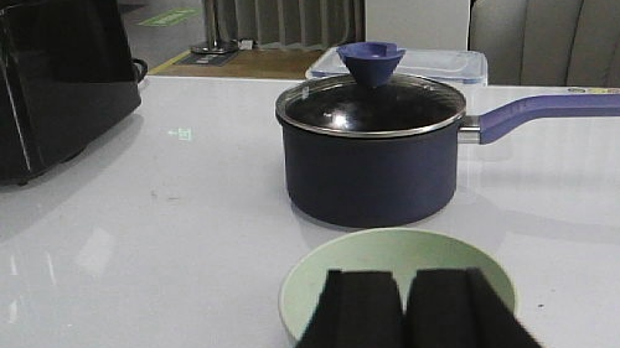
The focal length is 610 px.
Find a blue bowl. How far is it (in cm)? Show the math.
Location: (370, 61)
Edge pixels: (371, 42), (371, 87)
Span in the image = 87 - 42 = 45 px
Real span ~ 4.2 cm
Distance = focal length * real span / span in the image = 610 * 4.2 / 45 = 56.9 cm
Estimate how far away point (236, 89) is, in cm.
88.9
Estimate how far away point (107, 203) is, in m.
0.567
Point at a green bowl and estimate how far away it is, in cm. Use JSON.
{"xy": [401, 252], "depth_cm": 41.6}
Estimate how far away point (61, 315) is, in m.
0.420
